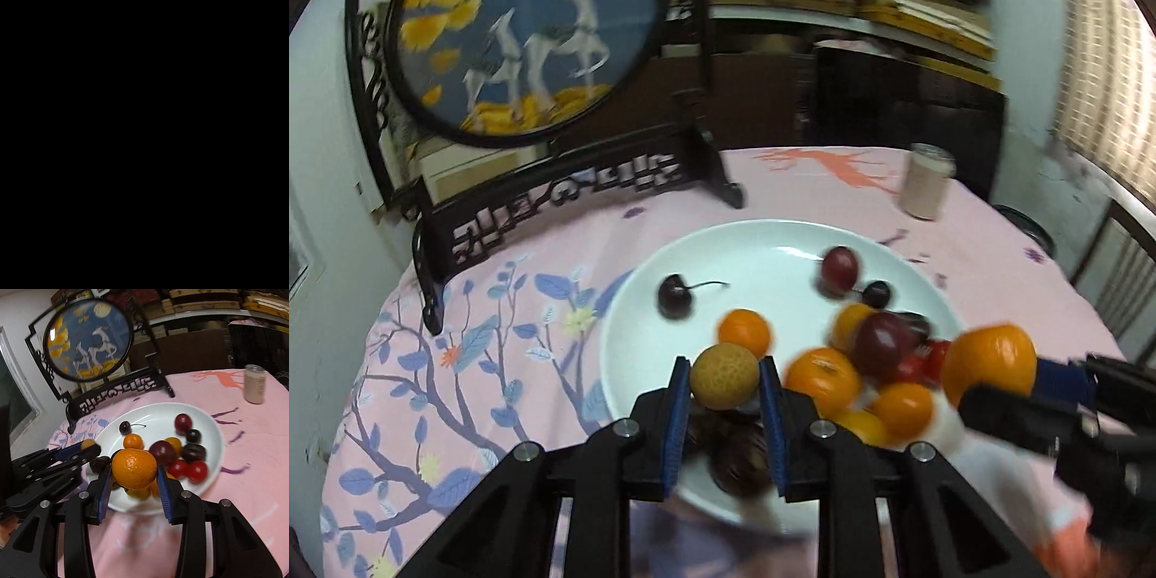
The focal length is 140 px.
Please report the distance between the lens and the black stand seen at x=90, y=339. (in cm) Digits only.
33.4
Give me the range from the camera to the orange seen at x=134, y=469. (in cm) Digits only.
10.7
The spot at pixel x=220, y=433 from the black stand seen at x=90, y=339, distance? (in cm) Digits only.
43.6
